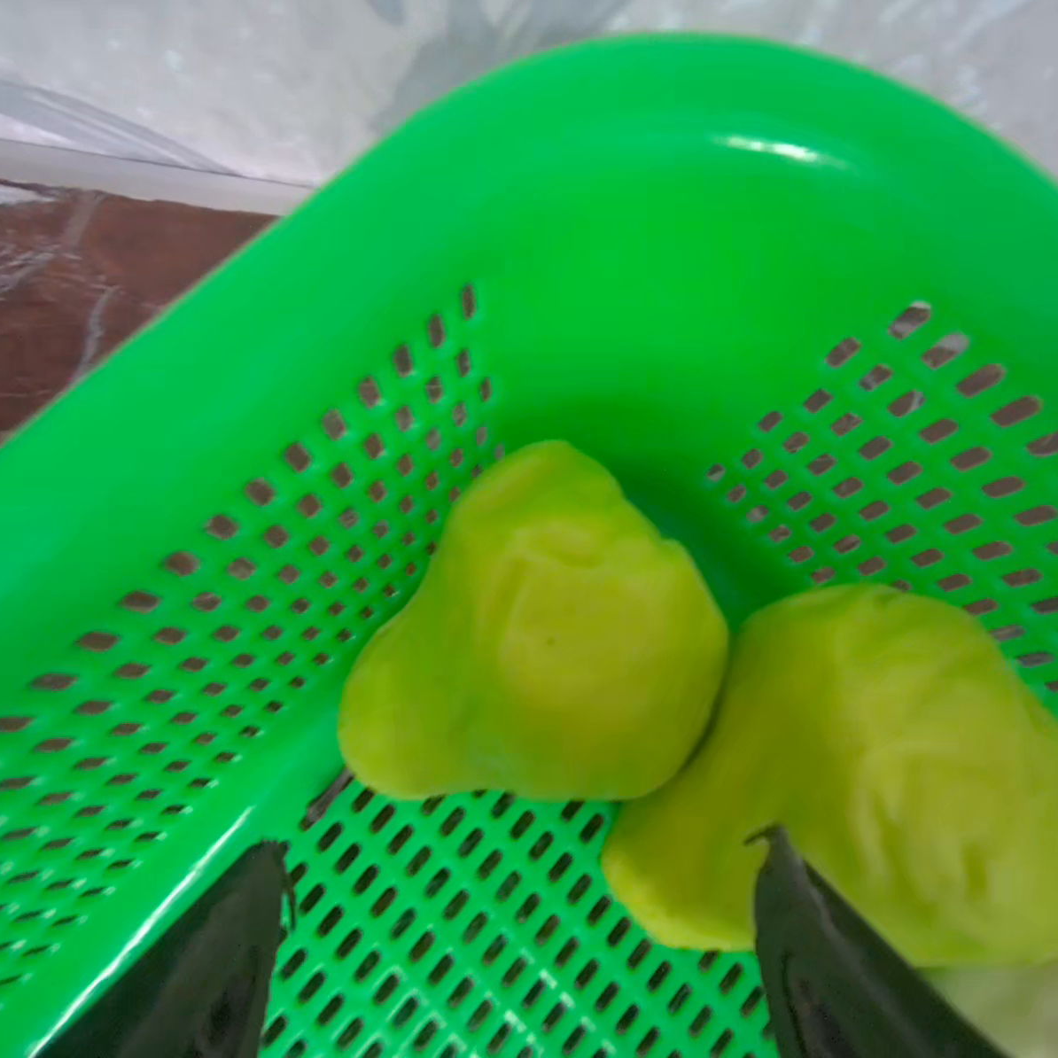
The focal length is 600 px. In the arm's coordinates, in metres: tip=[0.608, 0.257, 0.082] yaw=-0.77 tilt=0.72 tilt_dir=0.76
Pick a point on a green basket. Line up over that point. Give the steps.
Green basket: pixel (689, 254)
Going straight down, the gripper lands at: (509, 807)
Gap right in the picture ≈ 0.028 m
Gap up in the picture ≈ 0.094 m
Picture right, in the arm's axes = (cos(yaw), sin(yaw)) = (cos(-0.77), sin(-0.77)) = (0.718, -0.696)
Picture up, in the arm's axes = (-sin(yaw), cos(yaw)) = (0.696, 0.718)
Move = gap right × picture right + gap up × picture up = 0.028 × (0.718, -0.696) + 0.094 × (0.696, 0.718) = (0.086, 0.048) m
New position = tip + move = (0.608, 0.257) + (0.086, 0.048) = (0.694, 0.305) m
Distance to move = √(0.086² + 0.048²) = 0.098 m
Lined up already (within 0.02 m)? 0.098 ≥ 0.02, so no
